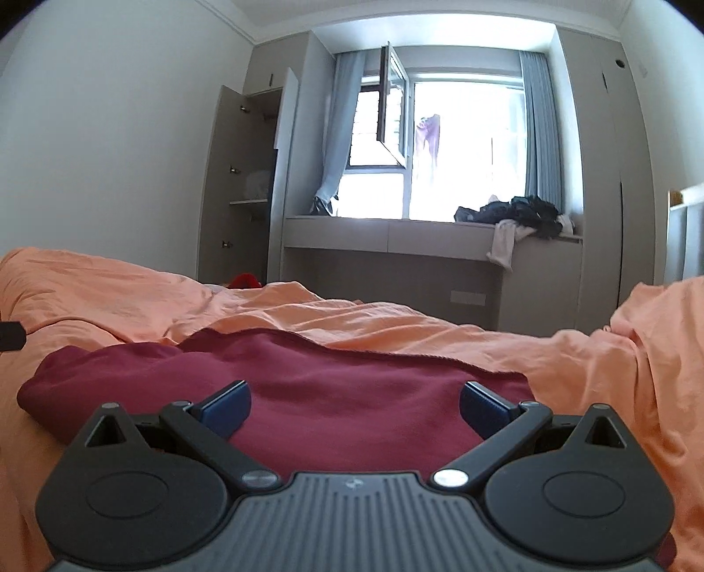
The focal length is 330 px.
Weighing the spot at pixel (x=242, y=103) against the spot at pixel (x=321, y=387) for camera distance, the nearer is the spot at pixel (x=321, y=387).
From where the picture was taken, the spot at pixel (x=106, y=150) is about one hundred twenty-three centimetres away.
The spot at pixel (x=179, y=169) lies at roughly one hundred seventy-seven centimetres from the camera.
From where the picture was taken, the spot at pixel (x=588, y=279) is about one hundred fifty centimetres away.
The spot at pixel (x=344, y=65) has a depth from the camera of two hundred twenty-five centimetres.
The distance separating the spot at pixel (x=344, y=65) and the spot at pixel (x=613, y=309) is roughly two hundred seventy-three centimetres.
